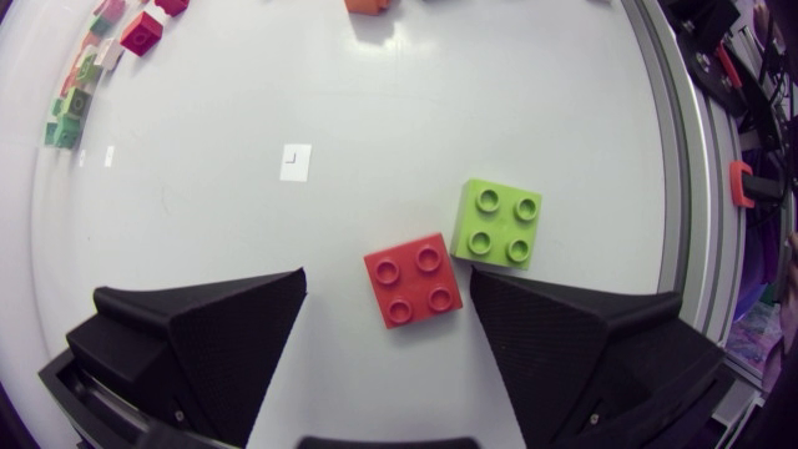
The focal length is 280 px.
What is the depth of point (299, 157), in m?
0.132
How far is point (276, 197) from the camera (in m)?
0.132
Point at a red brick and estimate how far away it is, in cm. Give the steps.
Location: (414, 280)
Endpoints: (375, 293), (452, 269)
Size in the image = √((452 - 375)² + (293 - 269)²) = 81 px
True size ≈ 3.1 cm
Distance = focal length · true size / size in the image = 280 · 3.1 / 81 = 10.7 cm
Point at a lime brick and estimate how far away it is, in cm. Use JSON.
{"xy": [500, 223], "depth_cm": 10.2}
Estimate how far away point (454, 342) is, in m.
0.119
